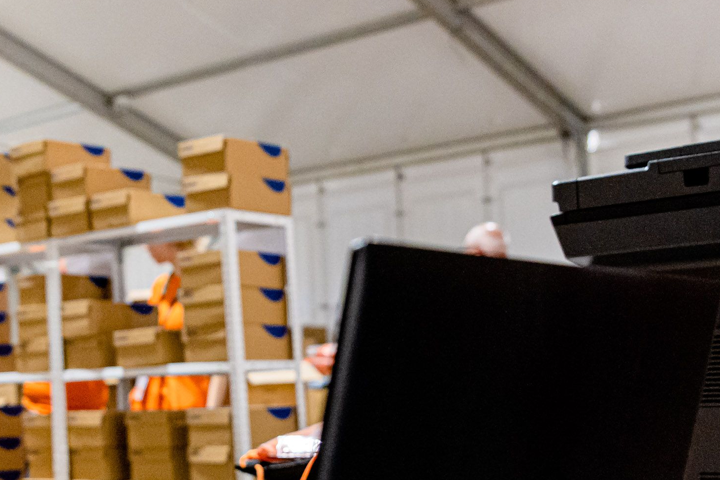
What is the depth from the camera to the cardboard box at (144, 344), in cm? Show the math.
Edge pixels: (114, 350), (181, 342)
Physical size across the line of sight ≈ 27.9 cm
Size in pixels = √((181 - 114)² + (350 - 342)²) = 67 px
Focal length ≈ 1150 px
Distance = focal length × physical size / size in pixels = 1150 × 27.9 / 67 = 478.9 cm
